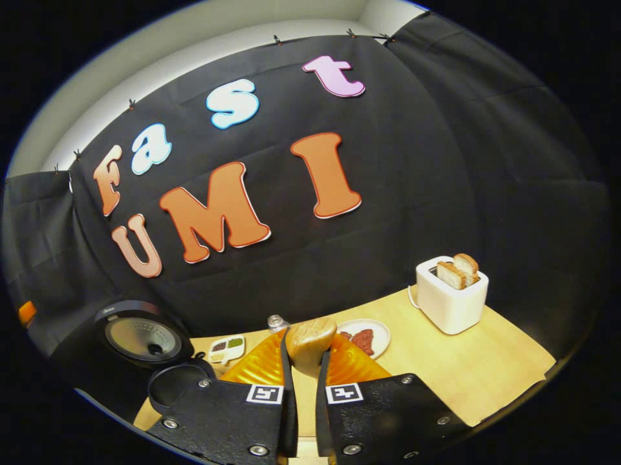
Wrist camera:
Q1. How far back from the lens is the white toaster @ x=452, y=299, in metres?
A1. 0.33m

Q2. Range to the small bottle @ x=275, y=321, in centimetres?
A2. 46cm

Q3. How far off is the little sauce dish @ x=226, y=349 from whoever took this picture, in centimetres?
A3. 59cm

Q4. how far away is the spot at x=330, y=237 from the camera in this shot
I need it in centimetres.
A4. 65cm

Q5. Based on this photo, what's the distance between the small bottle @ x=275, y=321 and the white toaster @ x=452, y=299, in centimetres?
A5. 41cm

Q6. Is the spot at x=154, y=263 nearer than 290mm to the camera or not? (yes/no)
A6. no

